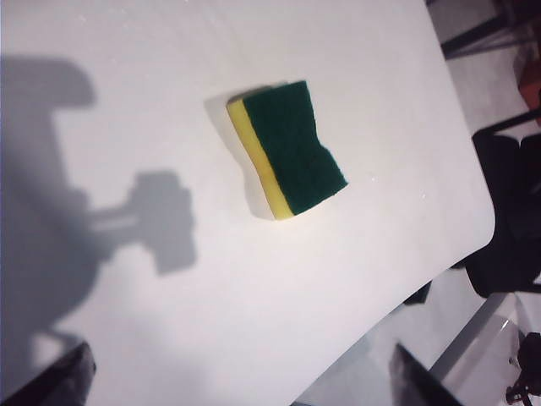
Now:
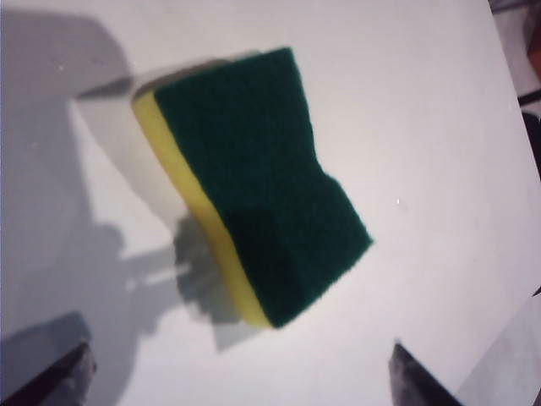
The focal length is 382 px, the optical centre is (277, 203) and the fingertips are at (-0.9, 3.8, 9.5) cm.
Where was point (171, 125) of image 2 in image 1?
[248, 115]
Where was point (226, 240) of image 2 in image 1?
[270, 173]
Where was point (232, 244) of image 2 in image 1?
[273, 173]
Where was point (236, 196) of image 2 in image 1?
[275, 152]
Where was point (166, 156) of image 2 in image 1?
[242, 131]
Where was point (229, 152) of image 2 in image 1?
[273, 130]
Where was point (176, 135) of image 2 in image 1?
[251, 120]
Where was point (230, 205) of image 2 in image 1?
[272, 156]
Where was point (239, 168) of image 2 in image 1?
[277, 138]
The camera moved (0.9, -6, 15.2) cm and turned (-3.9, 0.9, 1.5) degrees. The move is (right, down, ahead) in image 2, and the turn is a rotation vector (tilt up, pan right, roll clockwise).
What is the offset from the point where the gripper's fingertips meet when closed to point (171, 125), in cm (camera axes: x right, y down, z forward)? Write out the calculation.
Same point in image 1: (248, 115)
Lens distortion: small
With the camera's turn undone = (248, 115) rotated by (3.9, -0.9, -1.5) degrees = (239, 88)
Parallax in x = 239 - 171 = 68 px
Pixels from centre = 239 - 277 = -38 px
Depth = (focal length * move right - pixels from centre * move ahead) / parallax = (382 * 0.9 - (-38) * 15.2) / 68 = (343.8 - (-577.6)) / 68 = 921.4 / 68 = 13.5 cm
Right of the camera = (x - centre x) * depth / focal length = (171 - 277) * 13.5 / 382 = -3.7 cm
Down from the camera = (y - centre y) * depth / focal length = (125 - 203) * 13.5 / 382 = -2.8 cm
From the fingertips = (right, down, depth) - fingertips = (-3.7, -2.8, 13.5) - (-0.9, 3.8, 9.5) = (-2.8, -6.6, 4.0) cm
Between the fingers? no
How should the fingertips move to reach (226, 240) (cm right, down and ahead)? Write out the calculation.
Same point in image 1: (270, 173)
Lens distortion: small
With the camera's turn undone = (270, 173) rotated by (3.9, -0.9, -1.5) degrees = (263, 147)
Parallax in y = 147 - 240 = -93 px
Pixels from centre = 147 - 203 = -56 px
Depth = (focal length * move down - pixels from centre * move ahead) / parallax = (382 * (-6) - (-56) * 15.2) / (-93) = (-2292 - (-851.2)) / (-93) = -1440.8 / (-93) = 15.5 cm
Right of the camera = (x - centre x) * depth / focal length = (226 - 277) * 15.5 / 382 = -2.1 cm
Down from the camera = (y - centre y) * depth / focal length = (240 - 203) * 15.5 / 382 = 1.5 cm
From the fingertips = (right, down, depth) - fingertips = (-2.1, 1.5, 15.5) - (-0.9, 3.8, 9.5) = (-1.2, -2.3, 6.0) cm
Between the fingers? no
